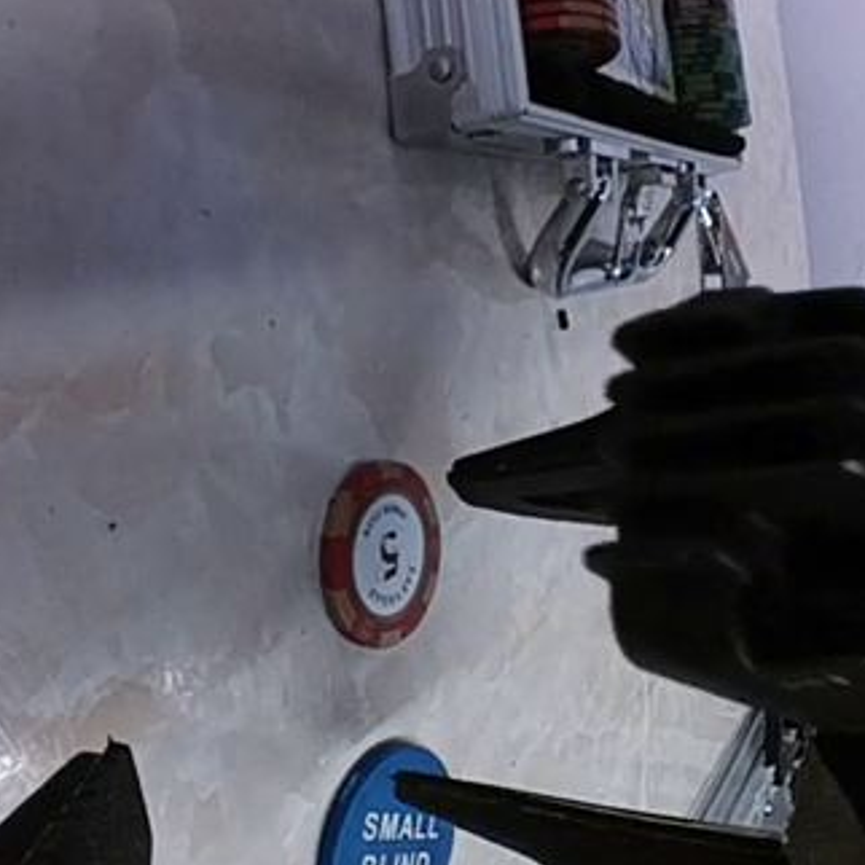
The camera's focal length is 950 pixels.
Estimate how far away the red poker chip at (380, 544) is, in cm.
20.2
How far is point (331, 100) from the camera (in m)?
0.190
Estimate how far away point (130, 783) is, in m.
0.092
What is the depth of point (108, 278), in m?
0.139
